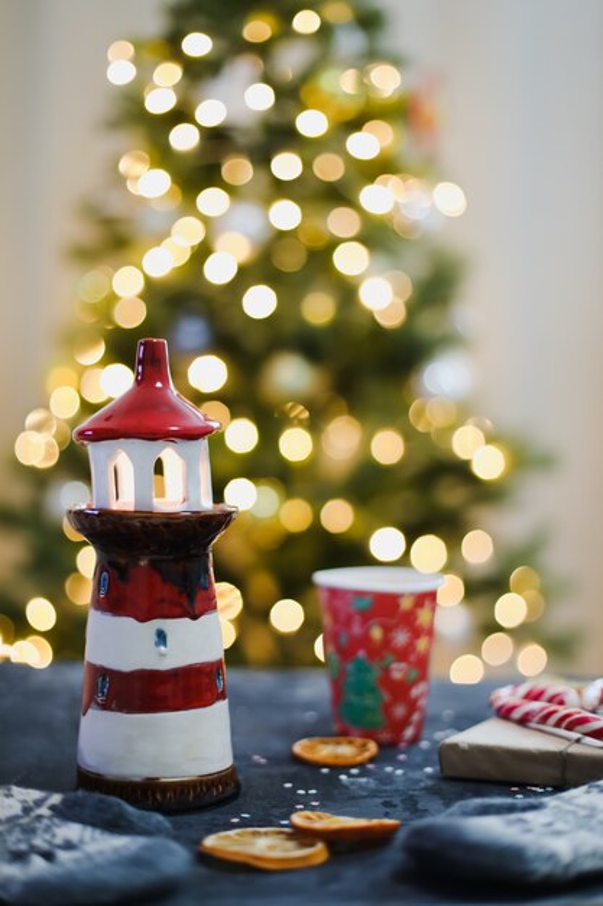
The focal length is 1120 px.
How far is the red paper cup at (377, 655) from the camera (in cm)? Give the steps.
Opposite edges: (378, 566), (378, 744)
True span ≈ 13.8 cm
Span in pixels = 744 - 566 = 178 px
Distance = focal length * true span / span in pixels = 1120 * 13.8 / 178 = 86.8 cm
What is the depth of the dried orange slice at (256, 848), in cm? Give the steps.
Opposite edges: (199, 848), (328, 849)
True span ≈ 6.8 cm
Span in pixels = sqrt((328 - 199)^2 + (849 - 848)^2) = 129 px
Distance = focal length * true span / span in pixels = 1120 * 6.8 / 129 = 59.0 cm
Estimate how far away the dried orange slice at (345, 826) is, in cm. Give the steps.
Opposite edges: (289, 818), (398, 829)
True span ≈ 6.0 cm
Span in pixels = sqrt((398 - 289)^2 + (829 - 818)^2) = 110 px
Distance = focal length * true span / span in pixels = 1120 * 6.0 / 110 = 61.1 cm
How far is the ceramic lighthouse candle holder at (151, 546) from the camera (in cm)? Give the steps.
Opposite edges: (148, 339), (154, 809)
True span ≈ 29.5 cm
Span in pixels = sqrt((154 - 148)^2 + (809 - 339)^2) = 470 px
Distance = focal length * true span / span in pixels = 1120 * 29.5 / 470 = 70.3 cm
